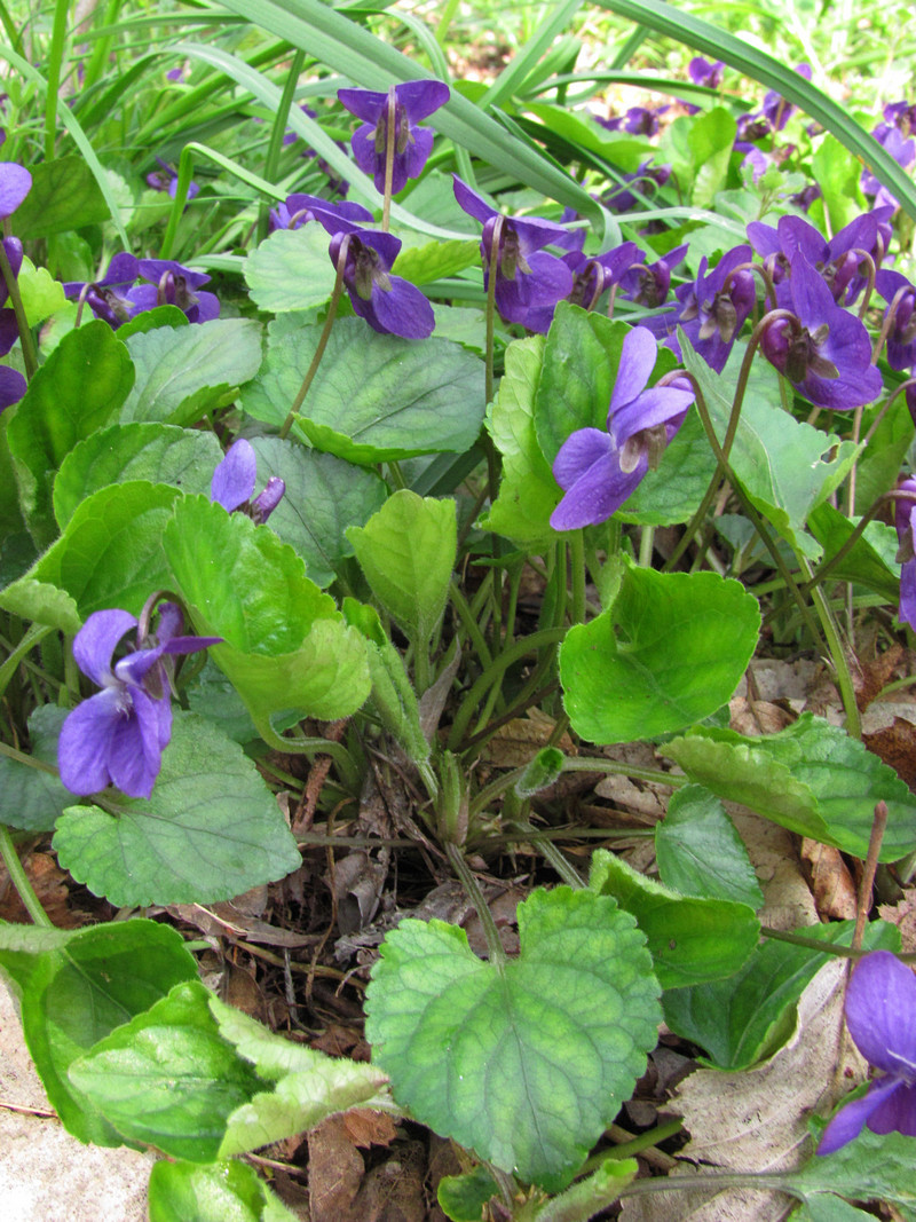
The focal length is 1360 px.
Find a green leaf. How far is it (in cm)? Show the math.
Location: (518, 1032)
Endpoints: (379, 1063), (655, 998)
Size in pixels = √((655 - 379)² + (1063 - 998)²) = 284 px
True size ≈ 3.0 cm
Distance from the camera = focal length · true size / size in pixels = 1360 · 3.0 / 284 = 14.4 cm
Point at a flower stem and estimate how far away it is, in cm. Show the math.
Location: (322, 341)
Endpoints: (282, 439), (348, 234)
Size in pixels = √((348 - 282)² + (439 - 234)²) = 215 px
True size ≈ 3.0 cm
Distance from the camera = focal length · true size / size in pixels = 1360 · 3.0 / 215 = 19.0 cm
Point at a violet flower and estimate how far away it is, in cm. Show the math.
Location: (624, 439)
Endpoints: (568, 529), (656, 344)
Size in pixels = √((656 - 568)² + (529 - 344)²) = 205 px
True size ≈ 2.4 cm
Distance from the camera = focal length · true size / size in pixels = 1360 · 2.4 / 205 = 15.9 cm
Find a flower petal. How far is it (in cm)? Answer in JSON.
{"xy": [101, 643], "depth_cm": 13.4}
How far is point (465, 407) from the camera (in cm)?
19.7
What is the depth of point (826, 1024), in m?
0.166
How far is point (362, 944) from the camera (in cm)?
18.1
